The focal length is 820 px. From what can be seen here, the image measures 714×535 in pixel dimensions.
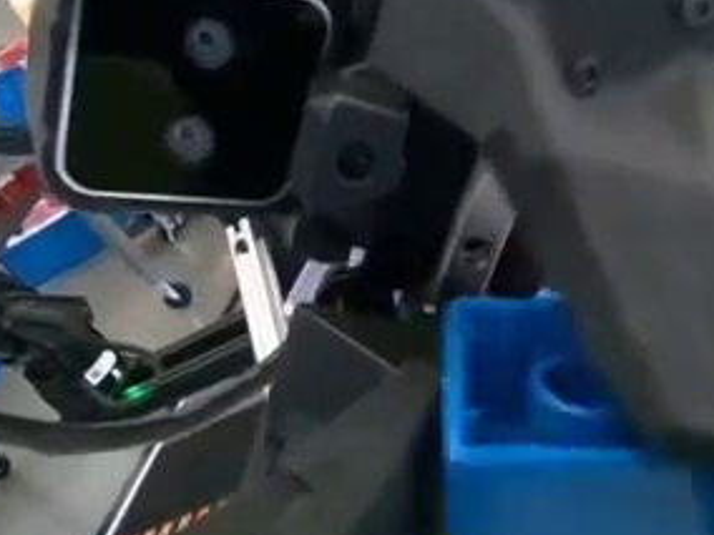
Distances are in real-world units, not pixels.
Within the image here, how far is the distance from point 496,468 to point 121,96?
0.092 meters

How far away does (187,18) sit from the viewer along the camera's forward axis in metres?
0.138

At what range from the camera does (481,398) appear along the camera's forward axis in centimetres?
9.5

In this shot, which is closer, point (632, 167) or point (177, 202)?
point (632, 167)

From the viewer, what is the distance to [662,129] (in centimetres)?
10.1

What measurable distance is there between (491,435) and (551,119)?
0.127ft

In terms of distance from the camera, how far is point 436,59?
114 millimetres

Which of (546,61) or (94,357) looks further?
(94,357)

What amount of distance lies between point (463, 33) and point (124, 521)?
9.038ft

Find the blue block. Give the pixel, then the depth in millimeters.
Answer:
[584,468], 78 millimeters

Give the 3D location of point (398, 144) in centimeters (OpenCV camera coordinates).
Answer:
(0.8, -2.2, 14.6)

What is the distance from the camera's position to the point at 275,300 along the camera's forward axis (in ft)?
1.900

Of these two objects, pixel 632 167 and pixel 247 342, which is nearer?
pixel 632 167

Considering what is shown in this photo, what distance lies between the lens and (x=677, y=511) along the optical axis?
0.255 ft

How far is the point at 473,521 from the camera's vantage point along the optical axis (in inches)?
3.19

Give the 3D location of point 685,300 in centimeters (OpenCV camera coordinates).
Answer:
(3.5, 0.3, 8.4)

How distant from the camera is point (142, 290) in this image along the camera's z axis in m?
3.882

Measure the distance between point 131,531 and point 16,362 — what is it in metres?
2.021
